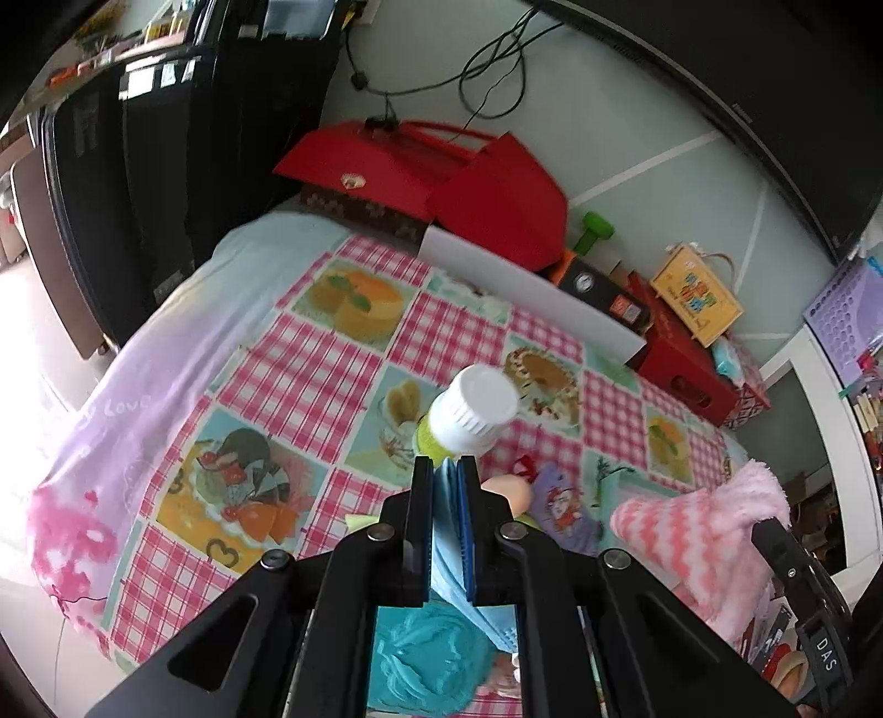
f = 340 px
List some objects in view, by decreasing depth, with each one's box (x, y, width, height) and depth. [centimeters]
green dumbbell: [573, 211, 42, 45], 62.2 cm
yellow box: [650, 244, 93, 103], 56.1 cm
red gift box: [629, 272, 110, 154], 55.3 cm

